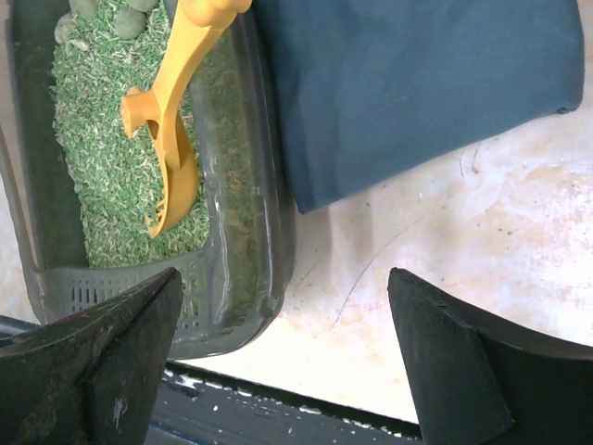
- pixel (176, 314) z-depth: 14.2 cm
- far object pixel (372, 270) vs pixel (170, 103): pixel (372, 270)
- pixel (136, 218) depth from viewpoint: 33.7 cm
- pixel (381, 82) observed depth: 23.0 cm
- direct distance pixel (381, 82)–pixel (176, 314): 18.4 cm
